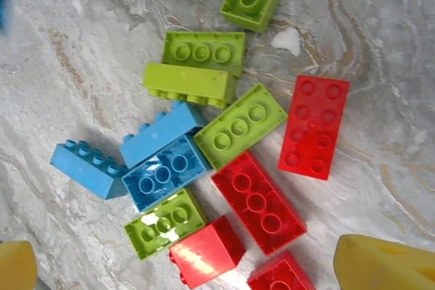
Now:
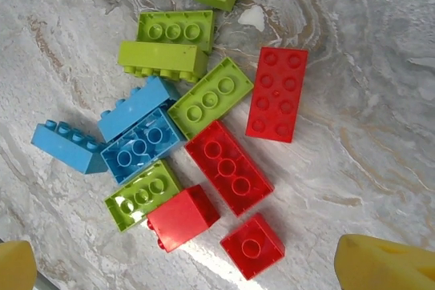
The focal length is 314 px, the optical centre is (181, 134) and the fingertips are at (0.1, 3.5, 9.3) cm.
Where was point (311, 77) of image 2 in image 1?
[351, 108]
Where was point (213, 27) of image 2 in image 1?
[244, 50]
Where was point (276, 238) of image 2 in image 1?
[307, 279]
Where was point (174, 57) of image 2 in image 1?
[203, 82]
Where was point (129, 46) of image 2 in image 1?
[155, 69]
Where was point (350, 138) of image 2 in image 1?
[392, 177]
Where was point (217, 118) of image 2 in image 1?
[246, 149]
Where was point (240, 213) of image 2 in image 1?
[270, 252]
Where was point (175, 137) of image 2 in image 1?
[201, 166]
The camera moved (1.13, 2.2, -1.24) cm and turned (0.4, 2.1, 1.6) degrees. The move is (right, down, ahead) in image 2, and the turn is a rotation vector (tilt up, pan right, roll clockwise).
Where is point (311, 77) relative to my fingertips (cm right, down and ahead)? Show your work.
Same point in image 1: (351, 108)
Lens distortion: small
Corrected for the turn = (351, 108) rotated by (-0.4, -2.1, -1.6) degrees = (336, 106)
Parallax in y = 106 - 77 = 29 px
Pixels from centre = 106 - 134 = -28 px
Depth = (focal length * move down - pixels from centre * move ahead) / parallax = (314 * 2.2 - (-28) * (-1.24)) / 29 = (690.8 - 34.72) / 29 = 656.08 / 29 = 22.6 cm
Right of the camera = (x - centre x) * depth / focal length = (311 - 181) * 22.6 / 314 = 9.4 cm
Down from the camera = (y - centre y) * depth / focal length = (77 - 134) * 22.6 / 314 = -4.1 cm
Offset = (right, down, depth) - fingertips = (9.4, -4.1, 22.6) - (0.1, 3.5, 9.3) = (9.3, -7.6, 13.3) cm
If I closed now, would that point be between the fingertips? no
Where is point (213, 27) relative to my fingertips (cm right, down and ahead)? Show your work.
Same point in image 1: (244, 50)
Lens distortion: small
Corrected for the turn = (244, 50) rotated by (-0.4, -2.1, -1.6) degrees = (230, 51)
Parallax in y = 51 - 27 = 24 px
Pixels from centre = 51 - 134 = -83 px
Depth = (focal length * move down - pixels from centre * move ahead) / parallax = (314 * 2.2 - (-83) * (-1.24)) / 24 = (690.8 - 102.92) / 24 = 587.88 / 24 = 24.5 cm
Right of the camera = (x - centre x) * depth / focal length = (213 - 181) * 24.5 / 314 = 2.5 cm
Down from the camera = (y - centre y) * depth / focal length = (27 - 134) * 24.5 / 314 = -8.3 cm
Offset = (right, down, depth) - fingertips = (2.5, -8.3, 24.5) - (0.1, 3.5, 9.3) = (2.4, -11.8, 15.2) cm
If I closed now, would that point be between the fingertips? no
